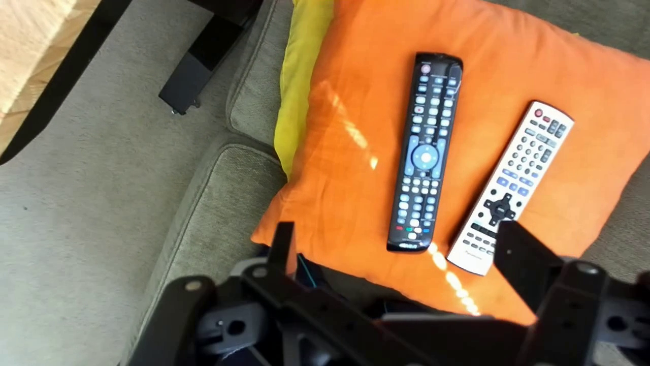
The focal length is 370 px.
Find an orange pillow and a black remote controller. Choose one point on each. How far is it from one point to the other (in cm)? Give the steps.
Orange pillow: at (529, 61), depth: about 38.6 cm
Black remote controller: at (439, 67), depth: about 35.9 cm
Offset across the image: about 10.3 cm
Depth offset = 38.6 - 35.9 = 2.7 cm
Distance = sqrt(offset across the image^2 + depth offset^2) = sqrt(10.3^2 + 2.7^2) = 10.6 cm
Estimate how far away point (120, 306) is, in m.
1.235
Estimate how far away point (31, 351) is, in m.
1.276
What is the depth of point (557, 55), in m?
0.391
